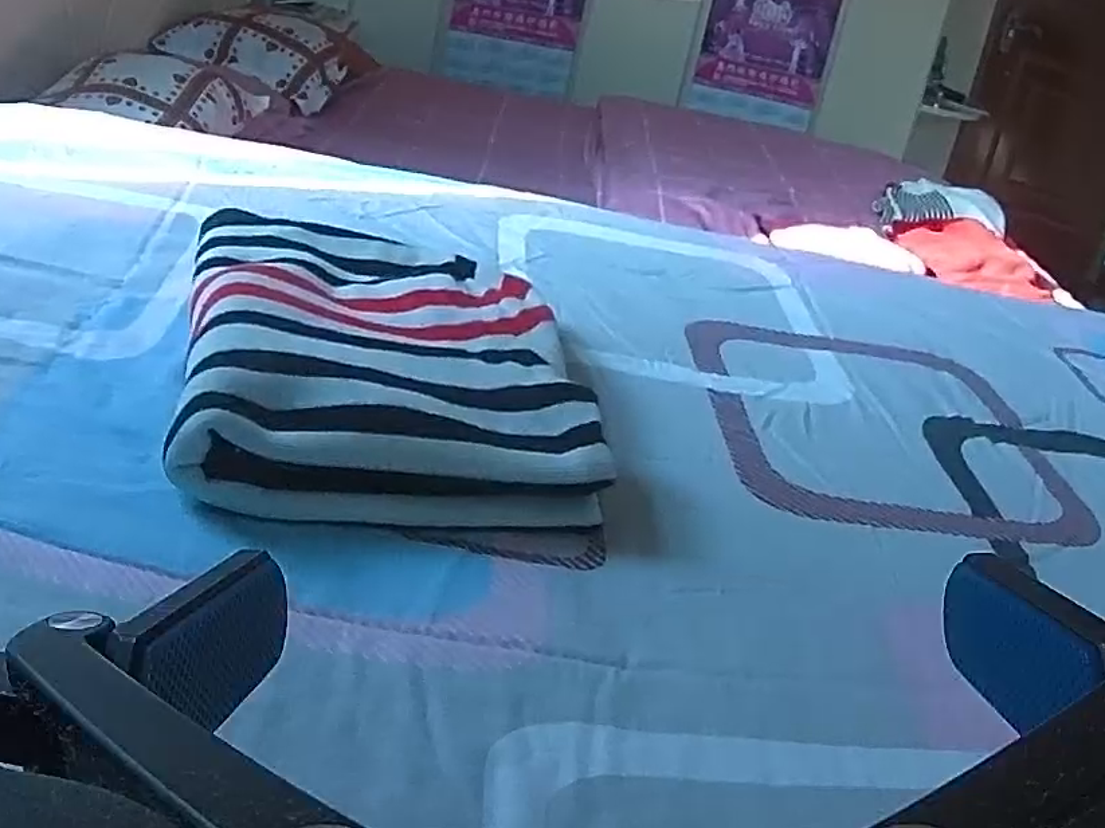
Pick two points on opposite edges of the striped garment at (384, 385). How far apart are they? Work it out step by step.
Real size ≈ 21.7 cm
Opposite edges: (187, 354), (604, 421)
Size in pixels = √((604 - 187)² + (421 - 354)²) = 422 px
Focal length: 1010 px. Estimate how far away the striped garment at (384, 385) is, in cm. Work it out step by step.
Distance from the camera = focal length · real size / size in pixels = 1010 · 21.7 / 422 = 51.9 cm
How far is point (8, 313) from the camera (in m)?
0.538
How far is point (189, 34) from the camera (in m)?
1.998
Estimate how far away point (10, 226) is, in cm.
63.5
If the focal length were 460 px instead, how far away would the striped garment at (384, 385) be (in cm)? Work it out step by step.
Distance from the camera = focal length · real size / size in pixels = 460 · 21.7 / 422 = 23.7 cm
